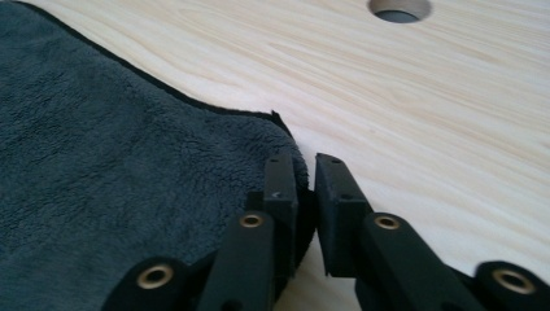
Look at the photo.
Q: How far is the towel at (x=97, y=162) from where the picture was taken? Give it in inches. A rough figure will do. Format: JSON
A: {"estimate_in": 6}
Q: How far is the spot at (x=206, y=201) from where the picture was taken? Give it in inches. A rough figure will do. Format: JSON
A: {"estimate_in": 5}
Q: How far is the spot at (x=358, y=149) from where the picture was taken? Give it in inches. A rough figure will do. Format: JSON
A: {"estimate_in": 6}
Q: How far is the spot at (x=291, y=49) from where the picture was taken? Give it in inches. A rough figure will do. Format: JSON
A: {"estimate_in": 8}
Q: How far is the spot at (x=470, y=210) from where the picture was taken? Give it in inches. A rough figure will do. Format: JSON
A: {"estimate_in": 5}
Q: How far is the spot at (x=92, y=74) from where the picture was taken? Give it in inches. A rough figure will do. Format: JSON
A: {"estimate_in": 8}
